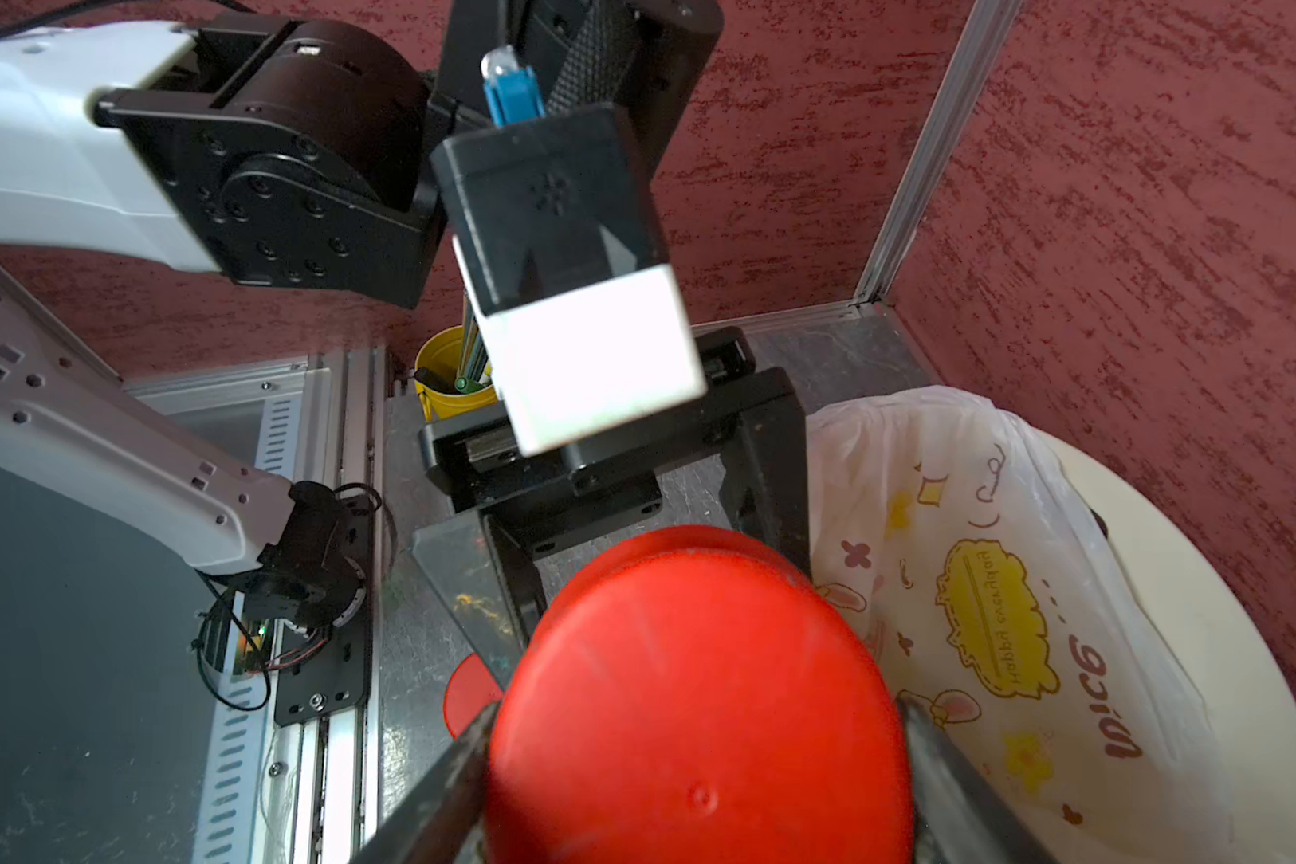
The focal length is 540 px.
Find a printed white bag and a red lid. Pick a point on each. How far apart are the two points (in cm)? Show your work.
Printed white bag: pixel (962, 557), depth: about 35.7 cm
Red lid: pixel (701, 783), depth: about 7.6 cm
Gap across the image: about 18.2 cm
Depth gap = 35.7 - 7.6 = 28.1 cm
Straight-line distance = sqrt(gap across the image^2 + depth gap^2) = sqrt(18.2^2 + 28.1^2) = 33.5 cm
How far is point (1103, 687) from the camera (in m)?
0.307
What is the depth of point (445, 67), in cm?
15.9
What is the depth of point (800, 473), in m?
0.155
